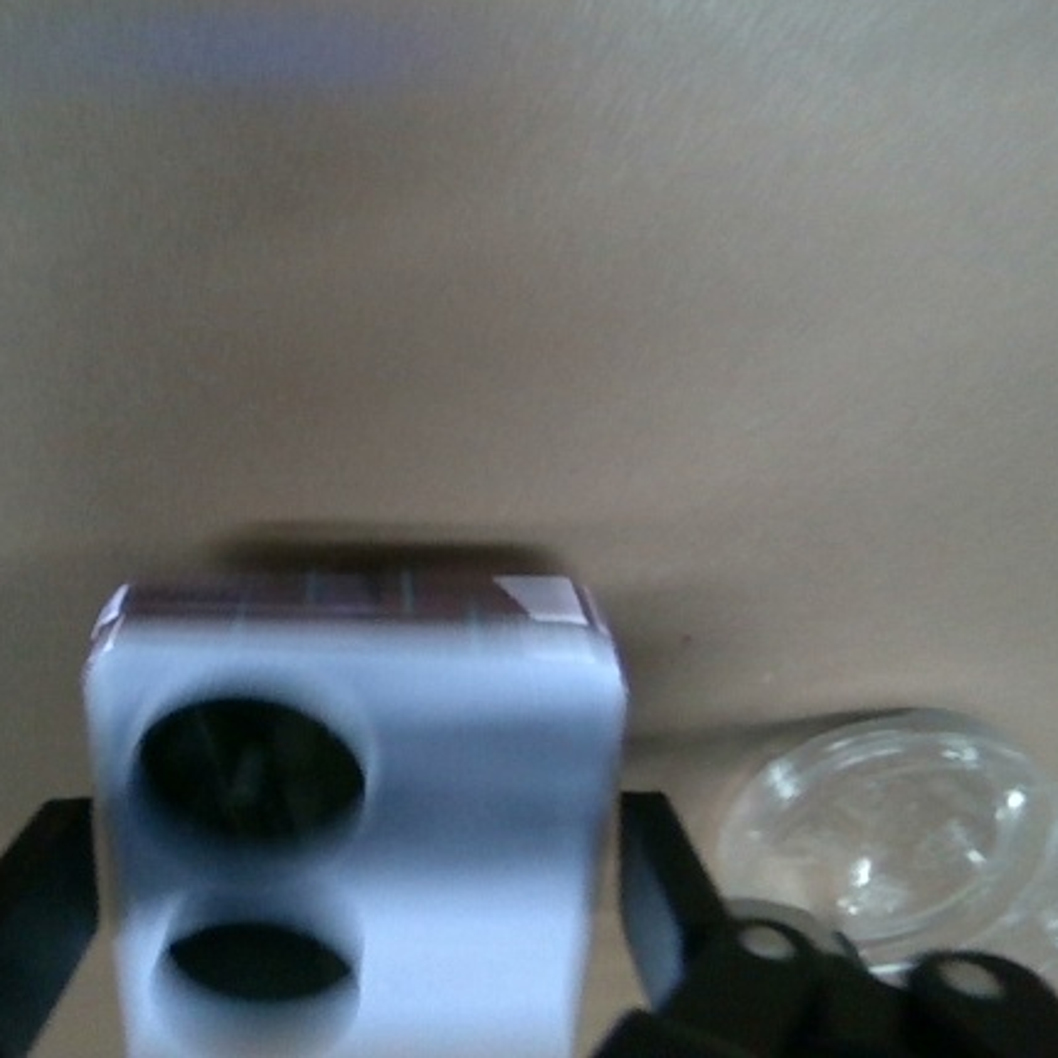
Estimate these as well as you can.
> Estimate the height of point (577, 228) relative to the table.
0.0 centimeters
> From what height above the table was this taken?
13.2 centimeters
